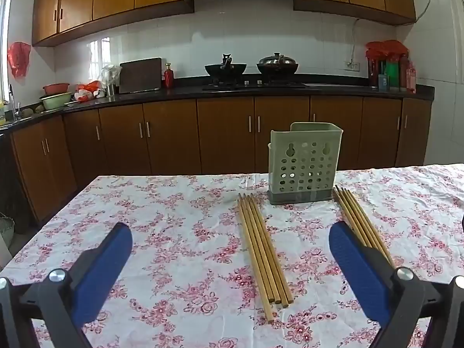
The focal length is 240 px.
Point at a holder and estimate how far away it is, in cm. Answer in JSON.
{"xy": [305, 163], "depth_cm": 40.4}
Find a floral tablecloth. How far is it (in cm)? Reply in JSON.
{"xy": [171, 329], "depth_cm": 19.4}
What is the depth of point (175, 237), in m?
0.345
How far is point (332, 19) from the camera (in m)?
1.742
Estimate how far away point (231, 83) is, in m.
1.659
